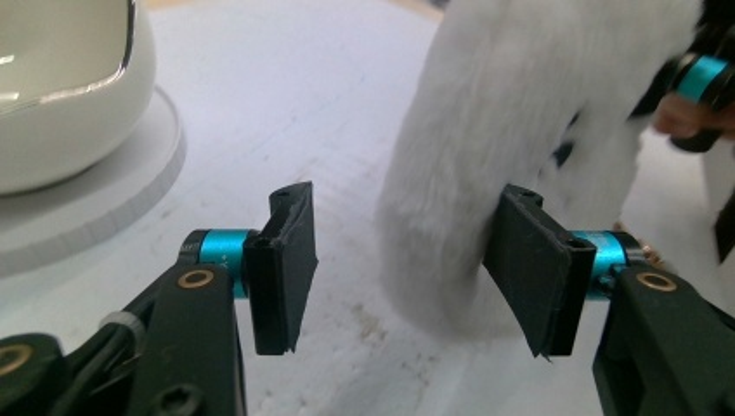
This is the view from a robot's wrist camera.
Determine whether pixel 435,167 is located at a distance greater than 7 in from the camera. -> no
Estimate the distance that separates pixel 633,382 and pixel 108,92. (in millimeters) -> 188 mm
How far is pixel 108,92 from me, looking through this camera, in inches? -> 5.9 in
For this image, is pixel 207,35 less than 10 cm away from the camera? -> no
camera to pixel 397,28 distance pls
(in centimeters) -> 44.1 cm
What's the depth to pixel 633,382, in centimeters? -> 6.6 cm
